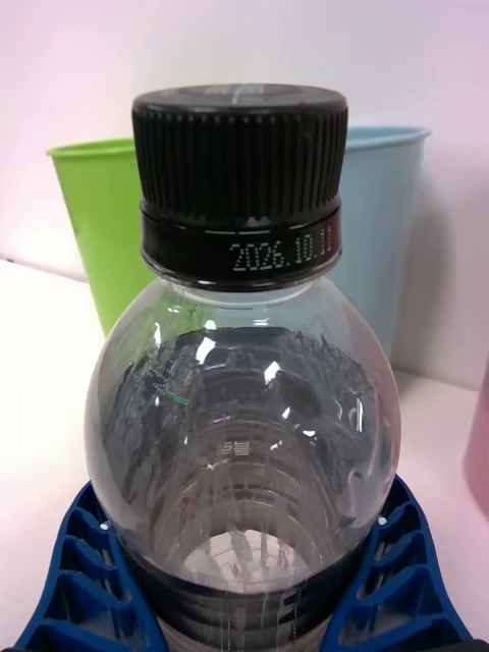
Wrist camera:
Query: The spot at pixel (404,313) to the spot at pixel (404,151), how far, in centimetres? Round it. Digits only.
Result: 18
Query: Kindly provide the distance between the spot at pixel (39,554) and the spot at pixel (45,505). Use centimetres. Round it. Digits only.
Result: 4
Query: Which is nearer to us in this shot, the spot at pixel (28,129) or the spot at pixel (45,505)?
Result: spot at pixel (45,505)
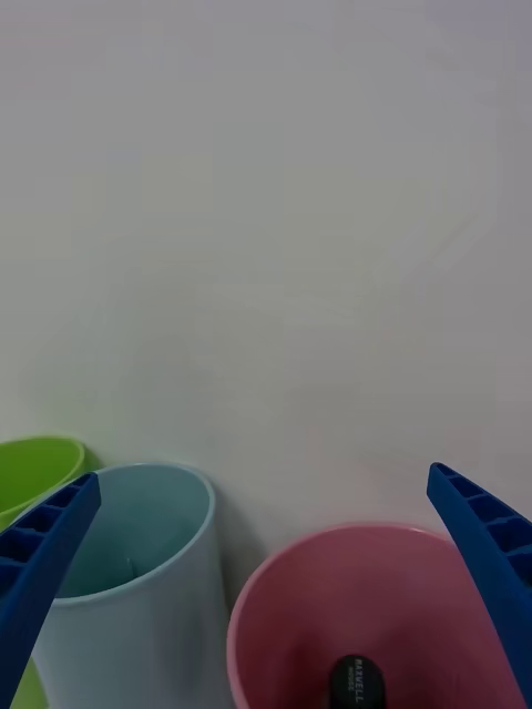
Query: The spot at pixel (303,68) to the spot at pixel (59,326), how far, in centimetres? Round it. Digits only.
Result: 33
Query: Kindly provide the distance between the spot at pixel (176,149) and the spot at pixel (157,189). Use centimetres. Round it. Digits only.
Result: 3
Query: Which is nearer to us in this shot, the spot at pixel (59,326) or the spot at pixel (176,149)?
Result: spot at pixel (176,149)
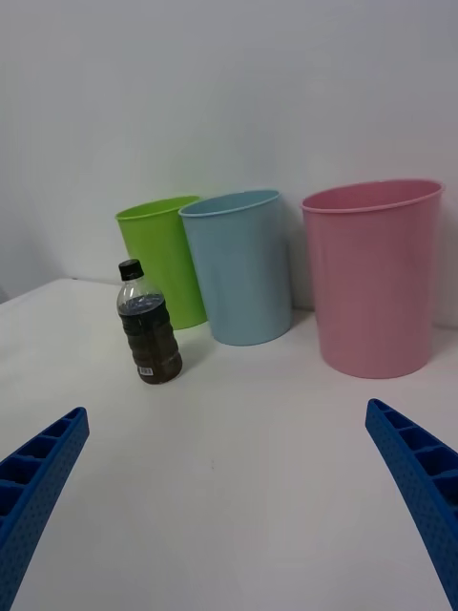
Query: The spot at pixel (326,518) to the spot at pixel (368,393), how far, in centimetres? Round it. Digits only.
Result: 18
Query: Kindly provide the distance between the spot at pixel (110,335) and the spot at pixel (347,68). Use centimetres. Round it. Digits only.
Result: 60
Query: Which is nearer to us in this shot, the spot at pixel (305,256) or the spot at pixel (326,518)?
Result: spot at pixel (326,518)
